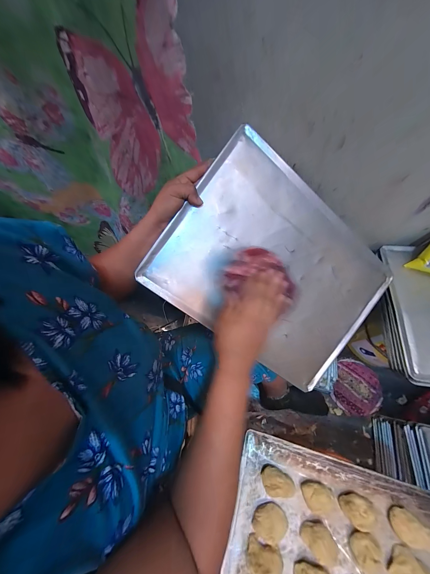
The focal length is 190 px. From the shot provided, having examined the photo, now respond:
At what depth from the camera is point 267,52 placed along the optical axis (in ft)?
0.85

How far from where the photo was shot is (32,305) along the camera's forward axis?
176 mm

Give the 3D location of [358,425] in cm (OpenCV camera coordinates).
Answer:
(51.1, 49.5, 69.5)

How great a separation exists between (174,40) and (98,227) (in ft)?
1.50

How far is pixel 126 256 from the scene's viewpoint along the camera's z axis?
363 millimetres

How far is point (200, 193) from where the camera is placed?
0.33 metres

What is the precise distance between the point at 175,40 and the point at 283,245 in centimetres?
30.5

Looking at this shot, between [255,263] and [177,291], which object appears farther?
[177,291]

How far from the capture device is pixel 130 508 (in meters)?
0.20

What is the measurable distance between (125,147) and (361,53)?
34.1 centimetres

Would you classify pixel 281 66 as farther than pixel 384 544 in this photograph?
No

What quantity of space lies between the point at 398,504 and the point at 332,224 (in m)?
0.57

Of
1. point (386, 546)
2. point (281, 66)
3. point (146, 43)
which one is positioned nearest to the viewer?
point (146, 43)

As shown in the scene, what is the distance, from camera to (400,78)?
269 mm

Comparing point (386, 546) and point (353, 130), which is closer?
point (353, 130)

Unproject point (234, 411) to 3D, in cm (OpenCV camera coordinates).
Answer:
(2.6, 16.7, 26.1)

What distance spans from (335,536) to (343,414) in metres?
0.42

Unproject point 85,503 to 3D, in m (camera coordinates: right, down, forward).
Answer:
(-0.108, 0.180, 0.162)

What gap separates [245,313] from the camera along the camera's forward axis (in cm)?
26.8

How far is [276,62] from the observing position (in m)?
0.28

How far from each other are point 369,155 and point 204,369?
0.52 metres

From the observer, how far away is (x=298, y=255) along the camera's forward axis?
1.274ft

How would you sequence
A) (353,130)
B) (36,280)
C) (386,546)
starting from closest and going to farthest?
(36,280)
(353,130)
(386,546)
